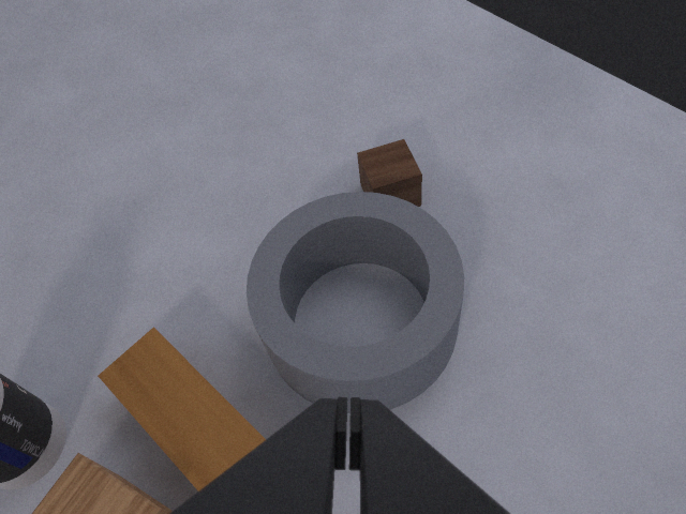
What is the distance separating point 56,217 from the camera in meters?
0.402

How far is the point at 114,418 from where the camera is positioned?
0.321 meters

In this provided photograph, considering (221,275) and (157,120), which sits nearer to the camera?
(221,275)

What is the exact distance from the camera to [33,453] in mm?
293

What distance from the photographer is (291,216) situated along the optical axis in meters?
0.323

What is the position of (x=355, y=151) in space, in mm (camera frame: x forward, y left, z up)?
(408, -8, 73)

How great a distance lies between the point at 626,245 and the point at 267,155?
9.36 inches

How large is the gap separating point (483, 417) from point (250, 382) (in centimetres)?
12.5

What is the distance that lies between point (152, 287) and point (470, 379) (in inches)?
7.73

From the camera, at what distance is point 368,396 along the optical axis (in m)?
0.287

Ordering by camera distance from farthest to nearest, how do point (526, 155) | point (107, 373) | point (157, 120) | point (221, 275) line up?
point (157, 120) → point (526, 155) → point (221, 275) → point (107, 373)

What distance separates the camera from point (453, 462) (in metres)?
0.292

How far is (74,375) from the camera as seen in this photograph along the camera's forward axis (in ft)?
1.106

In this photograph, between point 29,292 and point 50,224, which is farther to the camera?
point 50,224

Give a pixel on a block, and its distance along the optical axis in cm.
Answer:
(180, 409), 28.9 cm

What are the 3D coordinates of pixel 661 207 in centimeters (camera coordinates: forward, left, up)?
(36.0, -19.4, 3.0)

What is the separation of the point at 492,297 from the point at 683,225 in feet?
0.408

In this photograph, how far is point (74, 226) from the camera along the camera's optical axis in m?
0.397
